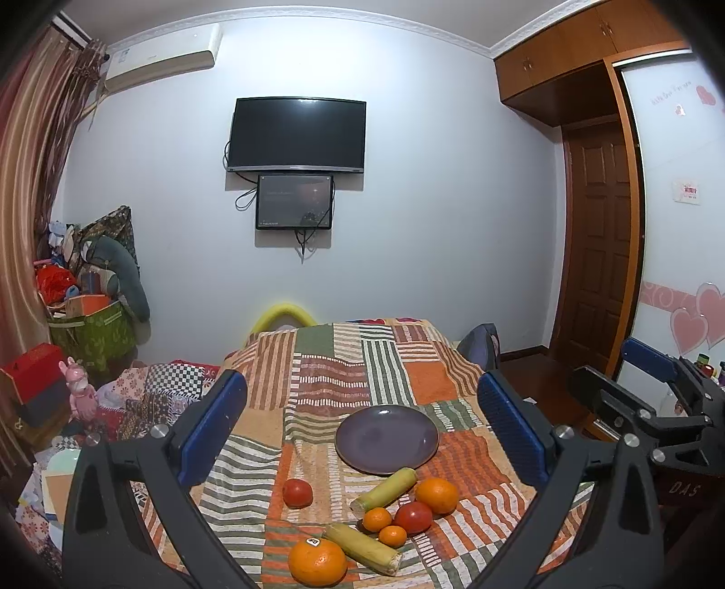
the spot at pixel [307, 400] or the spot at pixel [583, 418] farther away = spot at pixel [583, 418]
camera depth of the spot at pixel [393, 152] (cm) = 146.2
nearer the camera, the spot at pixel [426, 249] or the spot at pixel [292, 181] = spot at pixel [292, 181]
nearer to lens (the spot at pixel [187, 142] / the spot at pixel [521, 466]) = spot at pixel [521, 466]
